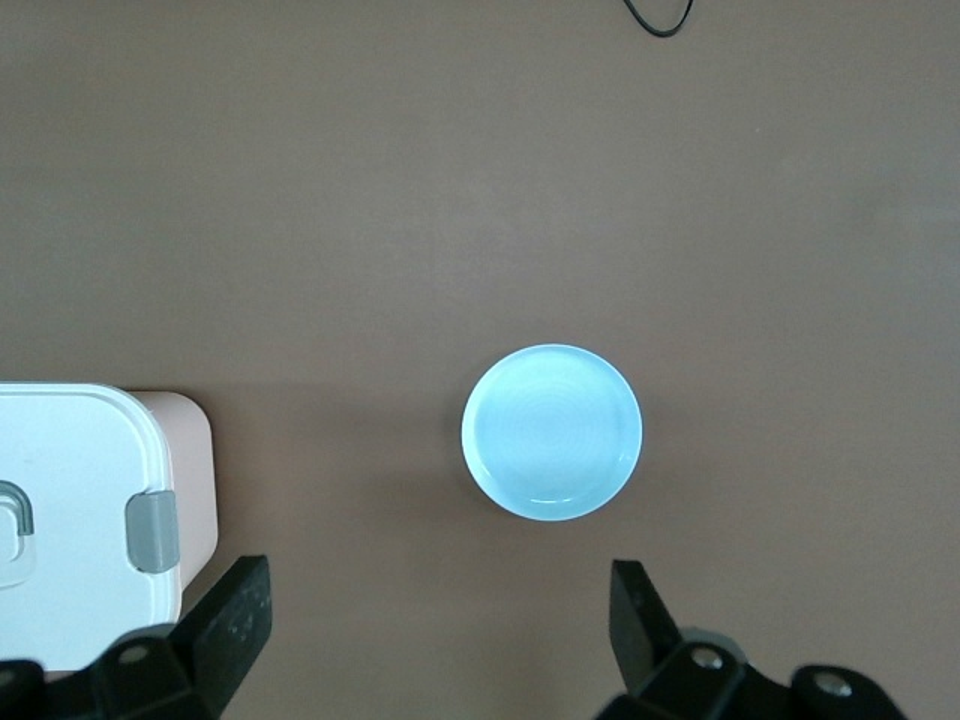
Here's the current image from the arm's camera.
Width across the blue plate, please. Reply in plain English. 0.185 m wide.
